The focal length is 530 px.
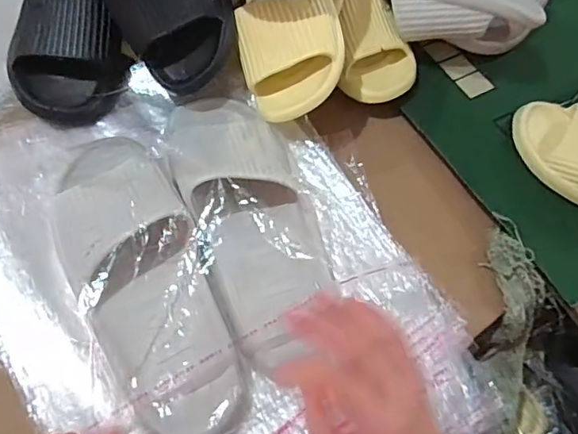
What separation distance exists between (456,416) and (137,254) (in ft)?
0.965

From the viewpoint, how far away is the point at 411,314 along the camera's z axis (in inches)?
18.69

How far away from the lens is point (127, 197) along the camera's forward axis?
438 mm

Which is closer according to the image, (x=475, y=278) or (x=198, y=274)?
(x=198, y=274)

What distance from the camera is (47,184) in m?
0.478

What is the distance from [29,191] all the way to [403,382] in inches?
14.15

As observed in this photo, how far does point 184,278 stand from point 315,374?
13.6 cm

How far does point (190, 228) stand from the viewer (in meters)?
0.430

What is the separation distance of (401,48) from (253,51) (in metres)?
0.186

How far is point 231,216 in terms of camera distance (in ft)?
1.452

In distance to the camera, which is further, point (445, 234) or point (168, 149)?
point (445, 234)

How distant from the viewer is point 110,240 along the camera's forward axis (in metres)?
0.414

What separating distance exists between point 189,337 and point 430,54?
44.6 centimetres

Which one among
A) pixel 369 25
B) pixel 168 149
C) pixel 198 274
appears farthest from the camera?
pixel 369 25

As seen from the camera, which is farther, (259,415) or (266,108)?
(266,108)

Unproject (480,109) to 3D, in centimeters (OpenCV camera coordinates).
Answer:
(22.1, -12.6, 61.2)

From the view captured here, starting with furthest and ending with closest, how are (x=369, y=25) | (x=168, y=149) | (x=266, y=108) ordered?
(x=369, y=25) → (x=266, y=108) → (x=168, y=149)

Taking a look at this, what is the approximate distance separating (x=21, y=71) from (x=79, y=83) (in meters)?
0.057

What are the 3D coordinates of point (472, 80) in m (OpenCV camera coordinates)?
(0.217, -0.163, 0.624)

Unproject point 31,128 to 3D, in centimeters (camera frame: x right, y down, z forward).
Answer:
(-25.9, -9.0, 51.5)

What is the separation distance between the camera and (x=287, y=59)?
513 mm

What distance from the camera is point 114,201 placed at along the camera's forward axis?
439 mm

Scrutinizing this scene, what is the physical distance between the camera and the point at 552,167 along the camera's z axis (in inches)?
21.95
